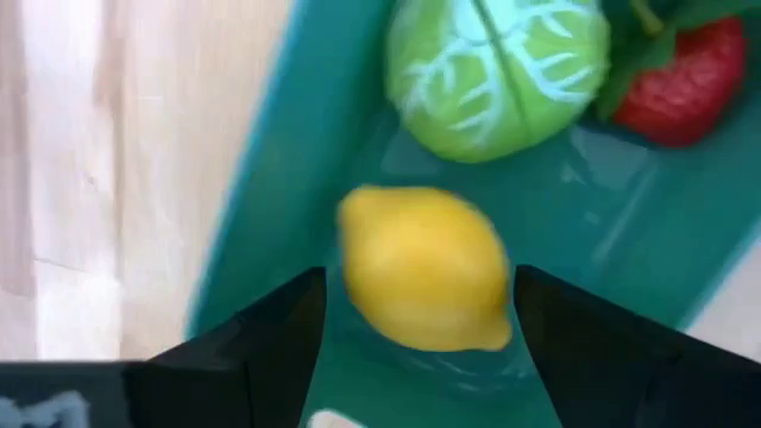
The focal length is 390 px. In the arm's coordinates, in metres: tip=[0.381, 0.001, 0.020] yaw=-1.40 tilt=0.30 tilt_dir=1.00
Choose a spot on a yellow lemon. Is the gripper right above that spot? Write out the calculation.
Yellow lemon: pixel (423, 268)
Spot straight below the gripper: (419, 282)
Gap right in the image: about 0.002 m
Gap up in the image: about 0.008 m
Image right, in the arm's axes = (cos(yaw), sin(yaw)) = (cos(-1.40), sin(-1.40)) = (0.170, -0.985)
Image up, in the arm's axes = (-sin(yaw), cos(yaw)) = (0.985, 0.170)
Move = gap right * image right + gap up * image up = 0.002 * (0.170, -0.985) + 0.008 * (0.985, 0.170) = (0.008, -0.001) m
New position = tip + move = (0.381, 0.001) + (0.008, -0.001) = (0.389, 0.000) m
Length of the move = sqrt(0.008^2 + (-0.001)^2) = 0.008 m
Lined up (within 0.02 m)? 0.008 < 0.02, so yes
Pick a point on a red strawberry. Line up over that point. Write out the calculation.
Red strawberry: pixel (685, 82)
Spot straight below the gripper: (419, 282)
Gap right in the image: about 0.063 m
Gap up in the image: about 0.052 m
Image right, in the arm's axes = (cos(yaw), sin(yaw)) = (cos(-1.40), sin(-1.40)) = (0.170, -0.985)
Image up, in the arm's axes = (-sin(yaw), cos(yaw)) = (0.985, 0.170)
Move = gap right * image right + gap up * image up = 0.063 * (0.170, -0.985) + 0.052 * (0.985, 0.170) = (0.062, -0.053) m
New position = tip + move = (0.381, 0.001) + (0.062, -0.053) = (0.443, -0.052) m
Length of the move = sqrt(0.062^2 + (-0.053)^2) = 0.082 m
Lined up before the move (within 0.02 m)? 0.082 >= 0.02, so no
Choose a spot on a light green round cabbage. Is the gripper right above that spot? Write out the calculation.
Light green round cabbage: pixel (494, 71)
Spot straight below the gripper: (419, 282)
Gap right in the image: about 0.017 m
Gap up in the image: about 0.053 m
Image right, in the arm's axes = (cos(yaw), sin(yaw)) = (cos(-1.40), sin(-1.40)) = (0.170, -0.985)
Image up, in the arm's axes = (-sin(yaw), cos(yaw)) = (0.985, 0.170)
Move = gap right * image right + gap up * image up = 0.017 * (0.170, -0.985) + 0.053 * (0.985, 0.170) = (0.055, -0.008) m
New position = tip + move = (0.381, 0.001) + (0.055, -0.008) = (0.436, -0.007) m
Length of the move = sqrt(0.055^2 + (-0.008)^2) = 0.056 m
Lined up (within 0.02 m)? 0.056 >= 0.02, so no
